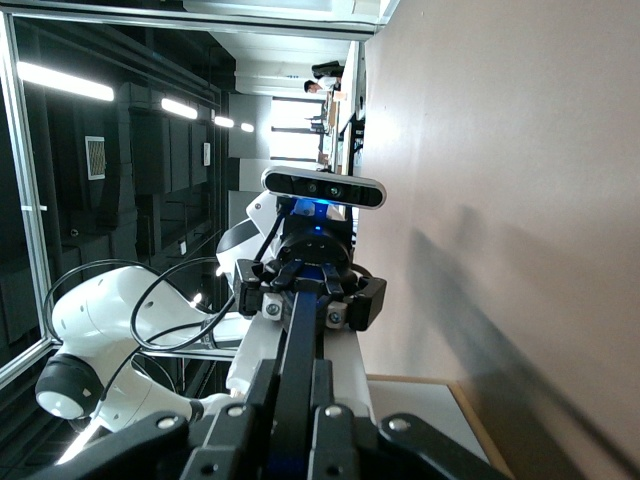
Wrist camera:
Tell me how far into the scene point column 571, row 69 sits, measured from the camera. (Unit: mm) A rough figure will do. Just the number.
238

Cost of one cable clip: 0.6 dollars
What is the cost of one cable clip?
0.6 dollars

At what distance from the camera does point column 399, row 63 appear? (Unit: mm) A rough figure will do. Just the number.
781

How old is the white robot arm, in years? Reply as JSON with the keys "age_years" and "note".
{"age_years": null, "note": "The photo can't show how old the robot arm is."}

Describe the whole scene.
The photo is turned sideways and shows an indoor room with a white robot arm and black gripper parts up close. A dark ceiling with bright strip lights is on the left, and a plain beige surface with a shadow on it fills the right. In the background, a person is near a window.

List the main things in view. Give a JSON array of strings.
["white robot arm", "black gripper", "silver and black camera bar", "black cables", "ceiling lights", "person", "window", "plain beige surface"]

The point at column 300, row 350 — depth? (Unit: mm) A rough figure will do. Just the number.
166

